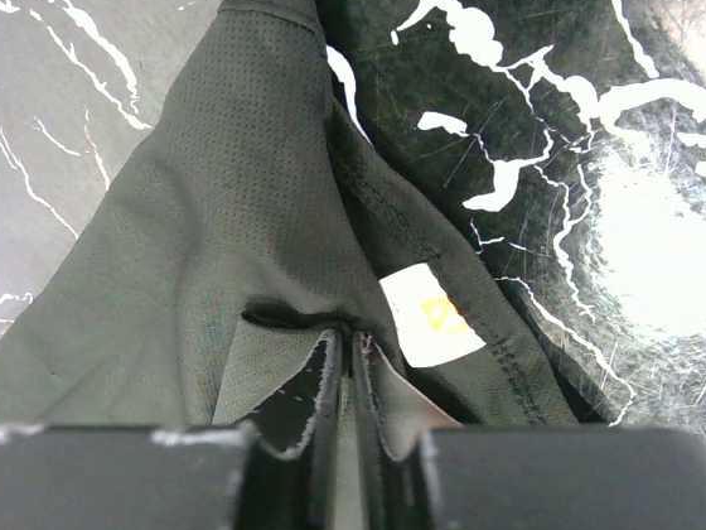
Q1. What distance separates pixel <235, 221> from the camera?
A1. 5.0 inches

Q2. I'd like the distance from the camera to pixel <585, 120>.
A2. 4.3 inches

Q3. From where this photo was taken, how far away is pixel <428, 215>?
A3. 4.9 inches

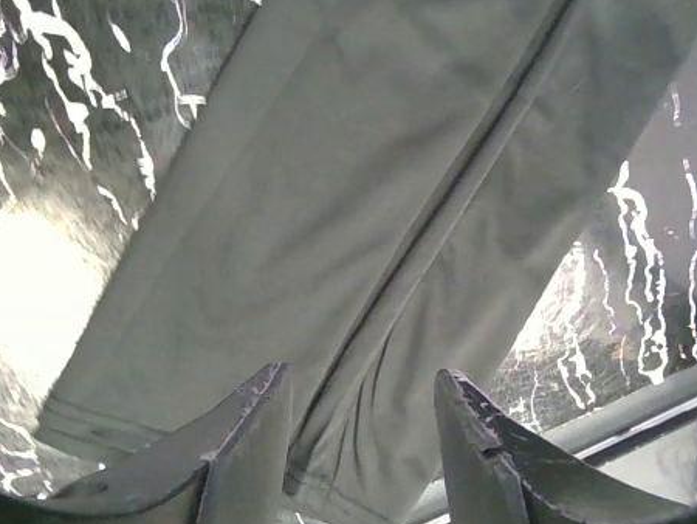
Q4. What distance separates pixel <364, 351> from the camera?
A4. 13.6 inches

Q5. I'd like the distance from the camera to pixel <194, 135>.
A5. 11.8 inches

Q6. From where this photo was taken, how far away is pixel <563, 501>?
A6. 2.6 inches

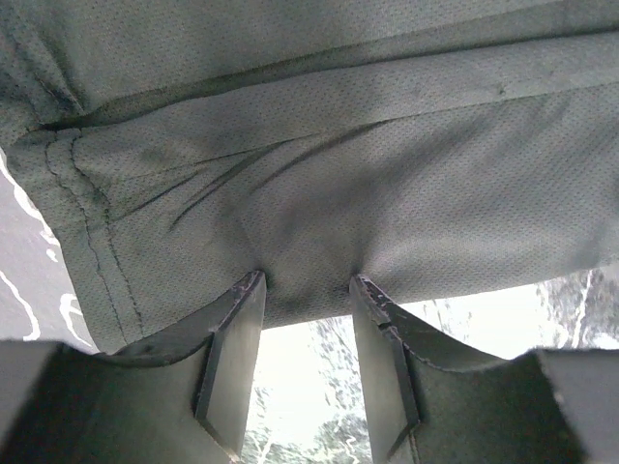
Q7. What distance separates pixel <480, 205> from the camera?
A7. 5.1 inches

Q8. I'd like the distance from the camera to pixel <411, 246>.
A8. 5.4 inches

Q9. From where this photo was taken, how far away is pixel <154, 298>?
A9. 5.8 inches

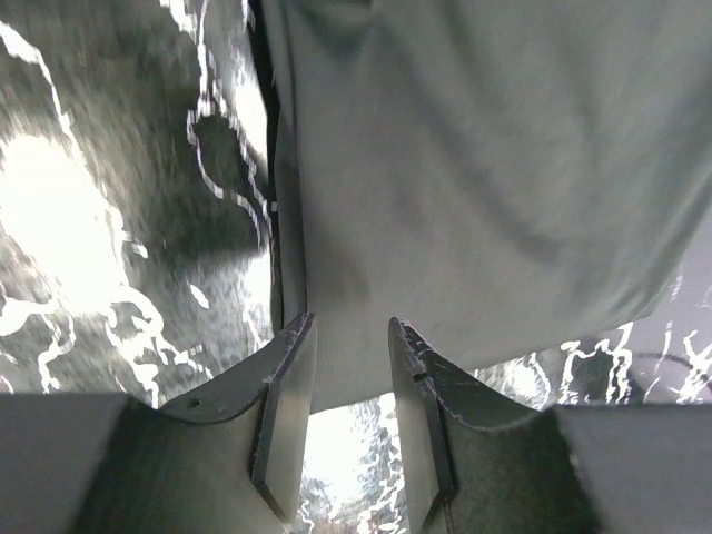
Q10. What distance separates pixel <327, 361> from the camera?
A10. 7.8 inches

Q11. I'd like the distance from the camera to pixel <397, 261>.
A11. 7.1 inches

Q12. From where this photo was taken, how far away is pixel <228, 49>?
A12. 5.4 inches

